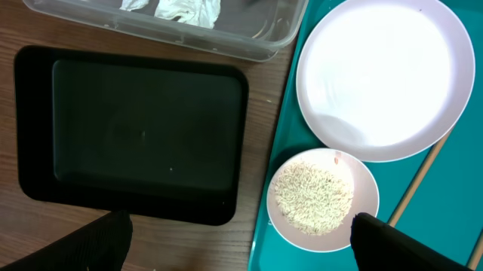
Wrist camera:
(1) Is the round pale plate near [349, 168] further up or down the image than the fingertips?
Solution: In the image, the round pale plate near [349, 168] appears further up.
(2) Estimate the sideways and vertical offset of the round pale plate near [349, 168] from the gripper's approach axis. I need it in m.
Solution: Move 0.129 meters right and 0.091 meters down.
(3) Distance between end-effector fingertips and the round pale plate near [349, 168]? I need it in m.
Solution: Something like 0.235 meters.
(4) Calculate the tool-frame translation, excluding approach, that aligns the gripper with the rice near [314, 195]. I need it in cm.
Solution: Move 8.7 centimeters right and 12.2 centimeters down.
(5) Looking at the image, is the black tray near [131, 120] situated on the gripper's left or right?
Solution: Left, judging by the image.
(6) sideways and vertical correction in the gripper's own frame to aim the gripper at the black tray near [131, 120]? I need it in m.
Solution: It's 0.143 meters left and 0.048 meters down.
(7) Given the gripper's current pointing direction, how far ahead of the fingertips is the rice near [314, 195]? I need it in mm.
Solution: The rice near [314, 195]: 164 millimeters.
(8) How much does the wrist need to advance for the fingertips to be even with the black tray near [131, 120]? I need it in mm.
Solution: The black tray near [131, 120]: 223 millimeters.
